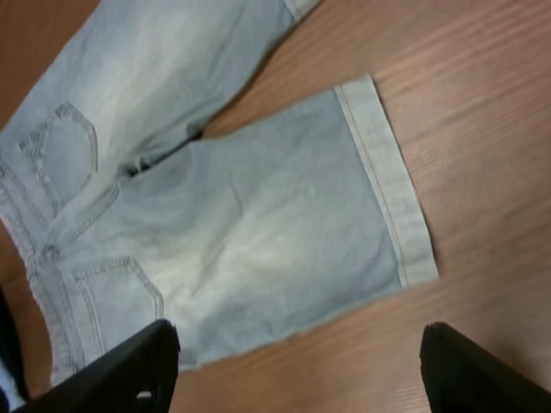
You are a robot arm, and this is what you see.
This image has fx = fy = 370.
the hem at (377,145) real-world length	0.197 metres
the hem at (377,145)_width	0.033 metres
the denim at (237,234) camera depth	0.409 metres
